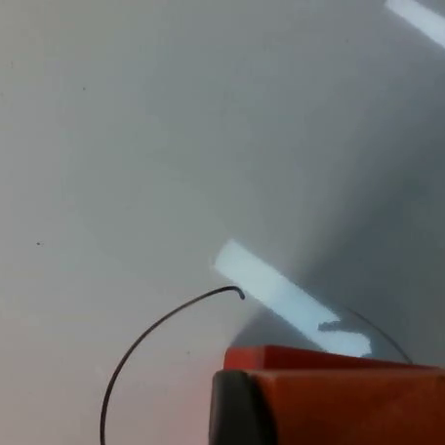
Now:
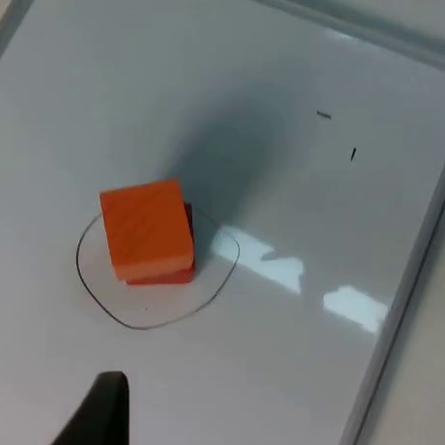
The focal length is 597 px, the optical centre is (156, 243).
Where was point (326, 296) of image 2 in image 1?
out of view
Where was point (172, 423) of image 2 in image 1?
out of view
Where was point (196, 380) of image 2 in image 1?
out of view
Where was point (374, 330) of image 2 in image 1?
out of view
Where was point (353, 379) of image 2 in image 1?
out of view
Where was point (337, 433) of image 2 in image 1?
out of view
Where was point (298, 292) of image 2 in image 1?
out of view
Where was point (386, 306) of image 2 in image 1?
out of view
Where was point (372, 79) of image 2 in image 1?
out of view
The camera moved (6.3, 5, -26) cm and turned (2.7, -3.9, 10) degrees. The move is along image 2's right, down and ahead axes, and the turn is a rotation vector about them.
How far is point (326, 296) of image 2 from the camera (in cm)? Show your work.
Match in image 1: out of view, so can't triangulate
Depth by eye ~ 44.5 cm
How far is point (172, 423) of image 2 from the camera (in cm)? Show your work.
Match in image 1: out of view, so can't triangulate
Depth by eye ~ 42.6 cm
